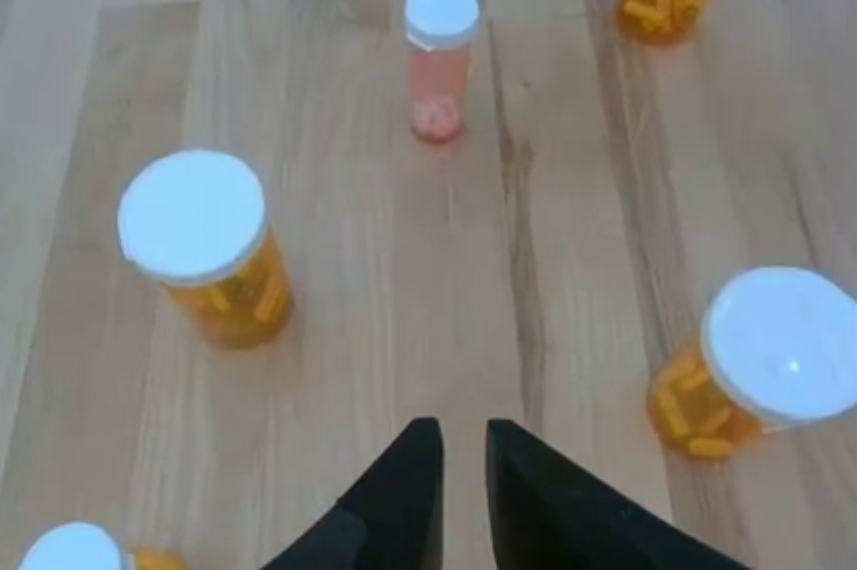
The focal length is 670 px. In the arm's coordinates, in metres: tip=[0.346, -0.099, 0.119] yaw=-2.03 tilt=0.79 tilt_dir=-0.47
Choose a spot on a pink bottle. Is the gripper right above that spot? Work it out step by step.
Pink bottle: at (443, 11)
Where the gripper would land: (435, 553)
Error right in the image ≈ 0.004 m
Error up in the image ≈ 0.174 m
Image right, in the arm's axes = (cos(yaw), sin(yaw)) = (cos(-2.03), sin(-2.03)) = (-0.443, -0.896)
Image up, in the arm's axes = (-sin(yaw), cos(yaw)) = (0.896, -0.443)
Move = error right × image right + error up × image up = 0.004 × (-0.443, -0.896) + 0.174 × (0.896, -0.443) = (0.154, -0.081) m
New position = tip + move = (0.346, -0.099) + (0.154, -0.081) = (0.500, -0.180) m
Length of the move = √(0.154² + (-0.081)²) = 0.174 m
Lined up (within 0.02 m)? 0.174 ≥ 0.02, so no
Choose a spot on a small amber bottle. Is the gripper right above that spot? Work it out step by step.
Small amber bottle: at (77, 556)
Where the gripper would land: (435, 553)
Error right in the image ≈ -0.092 m
Error up in the image ≈ -0.009 m
Image right, in the arm's axes = (cos(yaw), sin(yaw)) = (cos(-2.03), sin(-2.03)) = (-0.443, -0.896)
Image up, in the arm's axes = (-sin(yaw), cos(yaw)) = (0.896, -0.443)
Move = error right × image right + error up × image up = -0.092 × (-0.443, -0.896) + (-0.009) × (0.896, -0.443) = (0.033, 0.086) m
New position = tip + move = (0.346, -0.099) + (0.033, 0.086) = (0.379, -0.013) m
Length of the move = √(0.033² + 0.086²) = 0.092 m
Lined up (within 0.02 m)? 0.092 ≥ 0.02, so no
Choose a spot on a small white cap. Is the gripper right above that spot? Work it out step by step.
Small white cap: at (190, 217)
Where the gripper would land: (435, 553)
Error right in the image ≈ -0.073 m
Error up in the image ≈ 0.088 m
Image right, in the arm's axes = (cos(yaw), sin(yaw)) = (cos(-2.03), sin(-2.03)) = (-0.443, -0.896)
Image up, in the arm's axes = (-sin(yaw), cos(yaw)) = (0.896, -0.443)
Move = error right × image right + error up × image up = -0.073 × (-0.443, -0.896) + 0.088 × (0.896, -0.443) = (0.111, 0.026) m
New position = tip + move = (0.346, -0.099) + (0.111, 0.026) = (0.457, -0.073) m
Length of the move = √(0.111² + 0.026²) = 0.114 m
Lined up (within 0.02 m)? 0.114 ≥ 0.02, so no
